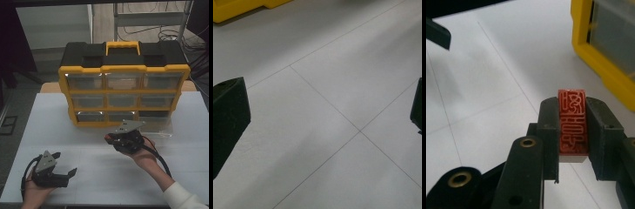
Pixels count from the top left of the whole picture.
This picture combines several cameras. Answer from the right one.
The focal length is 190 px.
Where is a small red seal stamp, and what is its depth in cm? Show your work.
Location: (571, 122)
Edges: (571, 90), (573, 154)
Size in pixels = √((573 − 571)² + (154 − 90)²) = 64 px
Real size ≈ 3.4 cm
Distance = focal length × real size ÷ size in pixels = 190 × 3.4 ÷ 64 = 10.1 cm
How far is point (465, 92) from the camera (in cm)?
24.2
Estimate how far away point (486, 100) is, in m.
0.234
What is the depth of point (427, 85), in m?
0.250
